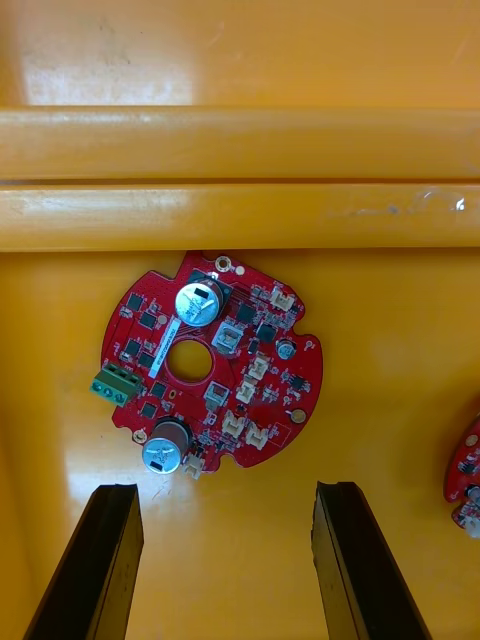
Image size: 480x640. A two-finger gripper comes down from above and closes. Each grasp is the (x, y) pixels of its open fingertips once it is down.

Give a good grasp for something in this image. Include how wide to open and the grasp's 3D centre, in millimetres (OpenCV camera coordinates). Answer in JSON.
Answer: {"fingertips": [[164, 264], [239, 329]], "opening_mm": 38, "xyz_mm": [-11, -5, 151]}

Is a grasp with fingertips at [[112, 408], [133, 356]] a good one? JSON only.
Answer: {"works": true}

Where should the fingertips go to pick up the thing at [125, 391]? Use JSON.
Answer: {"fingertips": [[105, 412], [135, 350]]}

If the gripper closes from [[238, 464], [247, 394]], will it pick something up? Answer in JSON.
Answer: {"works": false, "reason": "slips"}

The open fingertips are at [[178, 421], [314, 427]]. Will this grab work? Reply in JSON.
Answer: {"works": false, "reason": "blocked"}

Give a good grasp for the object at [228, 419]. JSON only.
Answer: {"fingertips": [[177, 390], [311, 460]]}

